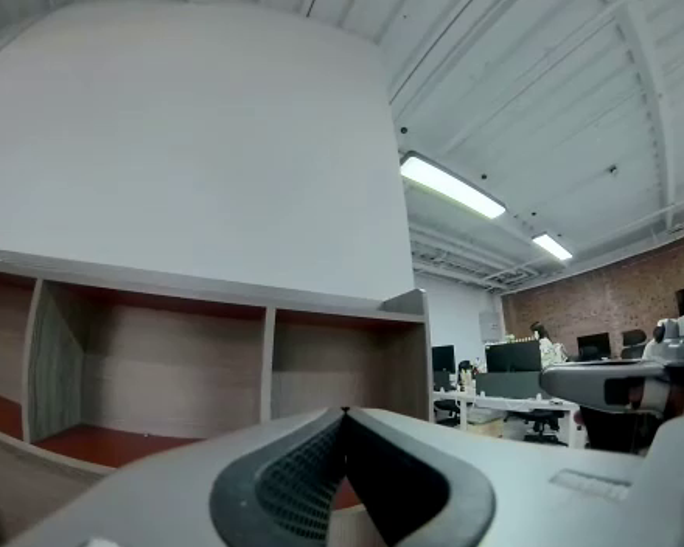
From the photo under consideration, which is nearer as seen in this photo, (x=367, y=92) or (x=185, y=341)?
(x=185, y=341)

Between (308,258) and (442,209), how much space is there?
2552 millimetres

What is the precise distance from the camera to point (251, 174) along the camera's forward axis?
0.468 metres

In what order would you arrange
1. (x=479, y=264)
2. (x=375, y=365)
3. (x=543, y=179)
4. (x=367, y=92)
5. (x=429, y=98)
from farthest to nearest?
(x=479, y=264), (x=543, y=179), (x=429, y=98), (x=367, y=92), (x=375, y=365)

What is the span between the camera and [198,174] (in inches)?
16.46

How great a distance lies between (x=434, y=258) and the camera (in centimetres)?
371.5

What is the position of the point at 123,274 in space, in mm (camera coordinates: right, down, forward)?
(-354, -5, 298)

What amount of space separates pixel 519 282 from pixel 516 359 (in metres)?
3.224

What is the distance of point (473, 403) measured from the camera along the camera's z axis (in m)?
2.173

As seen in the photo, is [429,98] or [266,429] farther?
[429,98]

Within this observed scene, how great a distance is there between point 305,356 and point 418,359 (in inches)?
7.68

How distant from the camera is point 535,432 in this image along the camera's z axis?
1.944 meters

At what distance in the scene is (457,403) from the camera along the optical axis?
285.7 cm

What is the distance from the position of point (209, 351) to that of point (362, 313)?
253 mm

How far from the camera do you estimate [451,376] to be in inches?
97.66

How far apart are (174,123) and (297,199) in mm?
356

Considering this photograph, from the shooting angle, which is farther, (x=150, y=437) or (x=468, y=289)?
(x=468, y=289)

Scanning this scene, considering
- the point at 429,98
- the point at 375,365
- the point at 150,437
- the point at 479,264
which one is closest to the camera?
the point at 150,437

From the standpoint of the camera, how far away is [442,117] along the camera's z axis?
1547 millimetres

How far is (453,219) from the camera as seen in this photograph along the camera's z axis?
2755 millimetres

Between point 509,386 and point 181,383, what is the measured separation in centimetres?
243.0

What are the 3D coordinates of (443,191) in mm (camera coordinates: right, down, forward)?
(786, -643, 1701)

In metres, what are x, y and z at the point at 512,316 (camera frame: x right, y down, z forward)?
(3.538, 0.835, 4.178)
